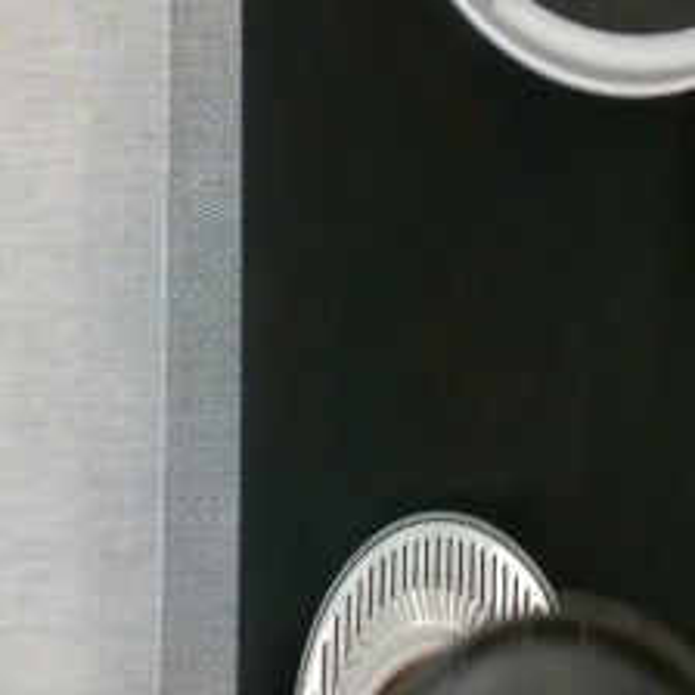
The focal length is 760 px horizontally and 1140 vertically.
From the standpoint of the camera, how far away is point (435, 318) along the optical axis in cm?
42.4

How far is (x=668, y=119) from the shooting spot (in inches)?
16.85

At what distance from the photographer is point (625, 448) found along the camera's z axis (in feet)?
1.369

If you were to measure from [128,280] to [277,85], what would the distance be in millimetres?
111

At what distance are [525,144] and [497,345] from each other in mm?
78

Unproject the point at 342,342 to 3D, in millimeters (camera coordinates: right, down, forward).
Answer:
(-9, -2, 424)

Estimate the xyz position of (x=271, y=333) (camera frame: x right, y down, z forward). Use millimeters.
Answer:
(-49, -6, 425)

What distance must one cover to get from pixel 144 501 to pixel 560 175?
0.260m

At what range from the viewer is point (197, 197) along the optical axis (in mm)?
431

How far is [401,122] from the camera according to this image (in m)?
0.431

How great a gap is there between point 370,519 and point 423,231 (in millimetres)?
111

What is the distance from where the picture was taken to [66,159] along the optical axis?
43.3 centimetres

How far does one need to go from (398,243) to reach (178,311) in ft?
0.414

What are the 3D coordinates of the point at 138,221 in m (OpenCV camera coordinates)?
(-0.124, -0.047, 0.431)

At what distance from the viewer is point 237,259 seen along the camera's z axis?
16.86 inches

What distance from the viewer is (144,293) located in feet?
1.405

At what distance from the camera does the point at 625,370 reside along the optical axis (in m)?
0.420

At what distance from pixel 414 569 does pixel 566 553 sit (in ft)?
0.283
